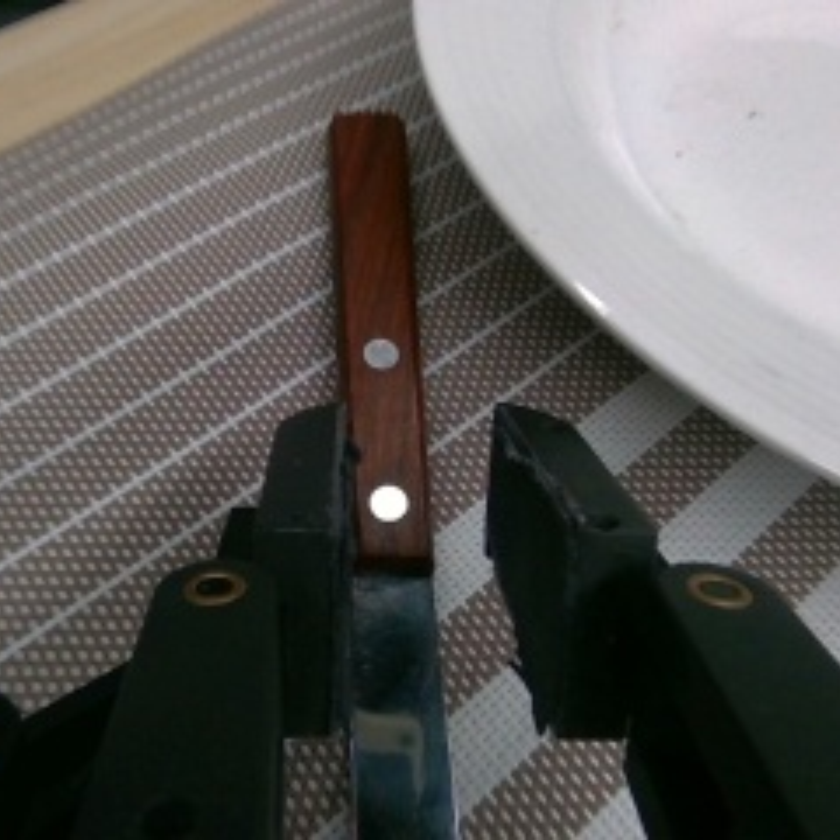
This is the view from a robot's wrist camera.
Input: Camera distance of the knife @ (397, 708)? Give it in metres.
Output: 0.108 metres
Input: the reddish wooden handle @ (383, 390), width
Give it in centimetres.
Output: 1.3 centimetres
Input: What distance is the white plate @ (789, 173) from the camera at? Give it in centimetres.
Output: 16.2 centimetres
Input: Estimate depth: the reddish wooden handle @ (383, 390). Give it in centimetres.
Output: 12.8 centimetres
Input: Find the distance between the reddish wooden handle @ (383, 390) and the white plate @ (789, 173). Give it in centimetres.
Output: 10.6 centimetres
